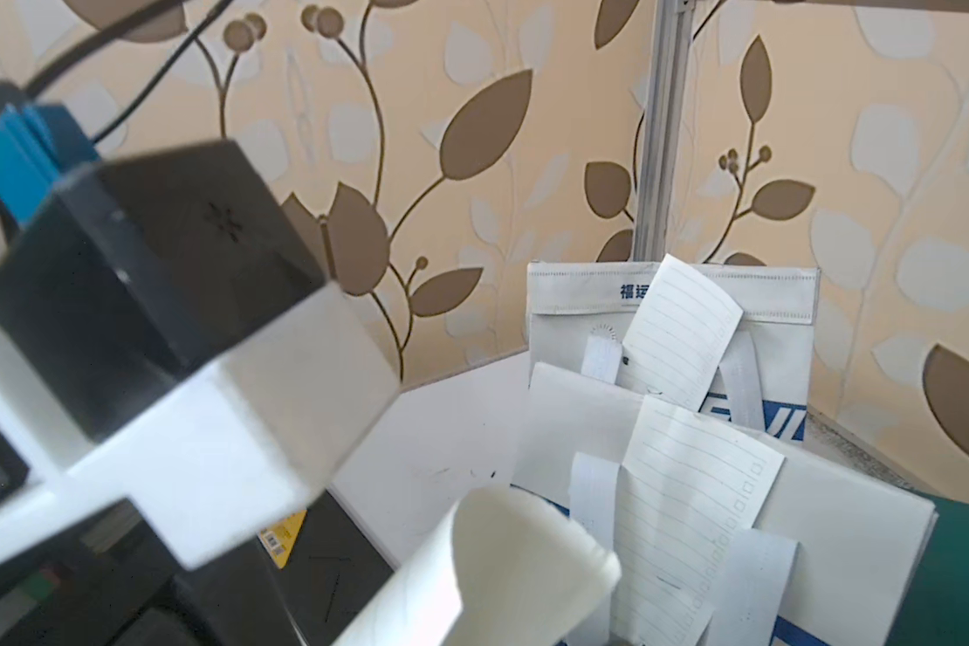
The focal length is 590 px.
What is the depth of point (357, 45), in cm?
61.7
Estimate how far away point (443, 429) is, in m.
0.718
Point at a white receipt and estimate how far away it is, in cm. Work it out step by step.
Location: (688, 313)
Opposite edges: (635, 315), (723, 355)
Span in pixels = √((723 - 635)² + (355 - 315)²) = 97 px
True span ≈ 6.3 cm
Depth = focal length · true span / span in pixels = 590 · 6.3 / 97 = 38.3 cm
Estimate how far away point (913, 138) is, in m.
0.532
